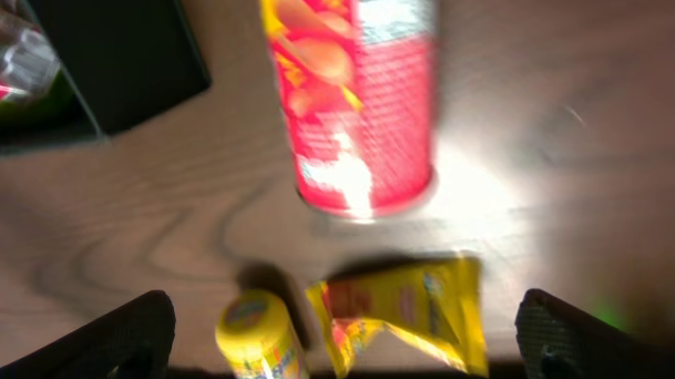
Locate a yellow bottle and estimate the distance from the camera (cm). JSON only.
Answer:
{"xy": [261, 342], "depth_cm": 25.9}

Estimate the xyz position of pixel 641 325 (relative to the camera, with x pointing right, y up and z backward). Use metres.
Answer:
(0.185, -0.083, -0.216)

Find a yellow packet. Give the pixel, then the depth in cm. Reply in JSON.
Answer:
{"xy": [405, 314], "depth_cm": 22.2}

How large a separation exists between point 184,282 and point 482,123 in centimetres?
28.8

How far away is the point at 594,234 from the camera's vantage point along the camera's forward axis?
195 millimetres

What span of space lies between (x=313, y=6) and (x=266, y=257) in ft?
0.69

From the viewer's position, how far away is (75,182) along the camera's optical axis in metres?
0.30

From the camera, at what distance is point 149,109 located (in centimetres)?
17.6

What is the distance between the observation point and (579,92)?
16.1 cm

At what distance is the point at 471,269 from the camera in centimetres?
22.2

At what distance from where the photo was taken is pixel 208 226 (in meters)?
0.28

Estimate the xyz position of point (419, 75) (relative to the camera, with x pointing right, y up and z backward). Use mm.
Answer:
(30, 41, -129)

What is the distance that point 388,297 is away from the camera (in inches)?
9.02

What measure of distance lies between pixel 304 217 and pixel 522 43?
6.39 inches

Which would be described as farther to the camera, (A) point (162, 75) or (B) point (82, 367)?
(A) point (162, 75)

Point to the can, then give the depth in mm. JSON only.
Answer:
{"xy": [355, 99], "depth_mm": 123}

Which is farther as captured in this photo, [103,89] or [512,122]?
[512,122]

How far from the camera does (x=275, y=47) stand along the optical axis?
0.414 feet

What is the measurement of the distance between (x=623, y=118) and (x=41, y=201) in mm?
440
